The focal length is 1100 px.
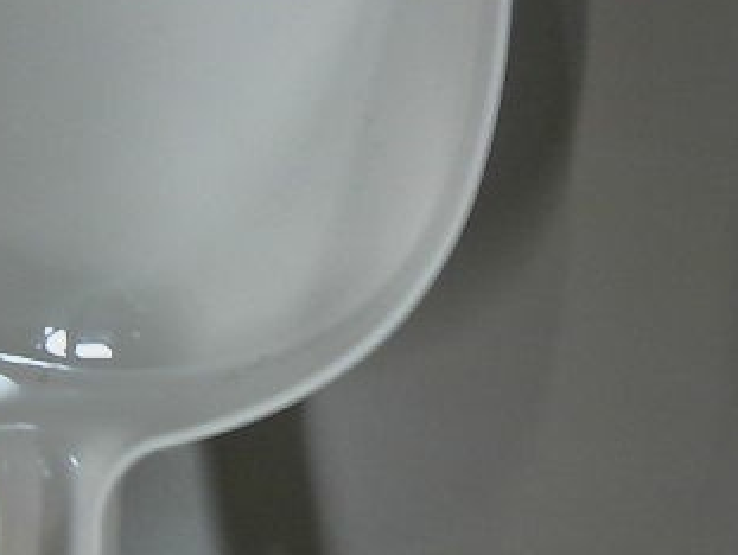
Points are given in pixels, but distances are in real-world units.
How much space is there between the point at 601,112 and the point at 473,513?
0.421ft

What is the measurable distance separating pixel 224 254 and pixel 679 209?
0.138 m

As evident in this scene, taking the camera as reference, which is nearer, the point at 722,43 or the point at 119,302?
the point at 722,43

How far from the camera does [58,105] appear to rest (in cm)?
34.6

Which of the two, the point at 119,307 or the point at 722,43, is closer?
the point at 722,43

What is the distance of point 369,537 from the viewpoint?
34.1 cm

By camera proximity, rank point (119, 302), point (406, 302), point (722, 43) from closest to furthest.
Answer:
point (406, 302) < point (722, 43) < point (119, 302)

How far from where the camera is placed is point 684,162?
0.326m

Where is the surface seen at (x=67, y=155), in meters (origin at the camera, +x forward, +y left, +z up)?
(0.346, 0.089, 0.036)

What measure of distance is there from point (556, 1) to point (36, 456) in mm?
193

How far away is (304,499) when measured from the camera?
343mm

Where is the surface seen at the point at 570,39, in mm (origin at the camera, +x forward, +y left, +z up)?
(330, -60, 70)

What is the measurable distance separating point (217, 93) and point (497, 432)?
13.1 cm

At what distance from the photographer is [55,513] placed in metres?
0.282

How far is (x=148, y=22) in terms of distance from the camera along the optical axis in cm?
34.1

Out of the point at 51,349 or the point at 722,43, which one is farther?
the point at 51,349

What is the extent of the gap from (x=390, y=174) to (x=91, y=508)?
0.411ft

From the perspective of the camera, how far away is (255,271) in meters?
0.340

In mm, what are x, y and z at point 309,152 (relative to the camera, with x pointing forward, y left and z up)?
(336, 17, 36)

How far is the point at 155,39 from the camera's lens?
34.1cm

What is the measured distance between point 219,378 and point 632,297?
0.126 m

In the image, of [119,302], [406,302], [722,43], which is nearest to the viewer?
[406,302]

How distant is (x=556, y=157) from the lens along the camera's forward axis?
33.1 centimetres
